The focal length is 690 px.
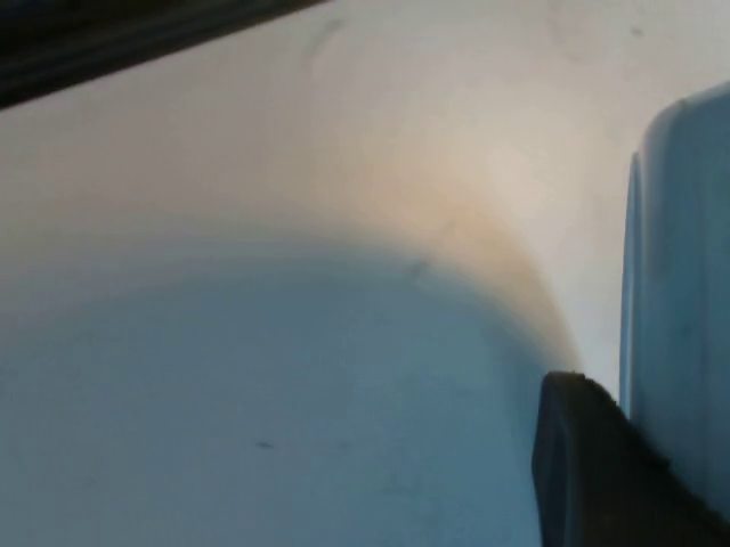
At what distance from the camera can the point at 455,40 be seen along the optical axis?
0.267 m

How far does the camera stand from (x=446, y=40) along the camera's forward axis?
26.4 cm

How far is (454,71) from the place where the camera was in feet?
0.862
